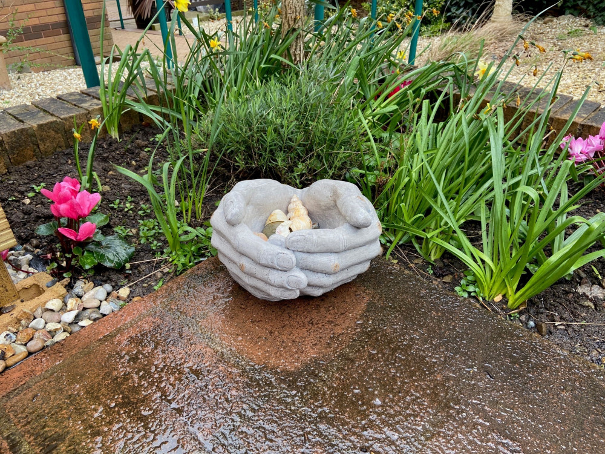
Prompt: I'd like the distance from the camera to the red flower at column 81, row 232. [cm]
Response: 96.4 centimeters

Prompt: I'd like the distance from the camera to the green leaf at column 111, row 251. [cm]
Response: 101.3 centimeters

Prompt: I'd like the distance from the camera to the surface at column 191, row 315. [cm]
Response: 92.7 centimeters

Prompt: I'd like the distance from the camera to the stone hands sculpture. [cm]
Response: 84.4 centimeters

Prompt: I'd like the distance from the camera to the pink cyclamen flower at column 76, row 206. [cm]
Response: 95.4 centimeters

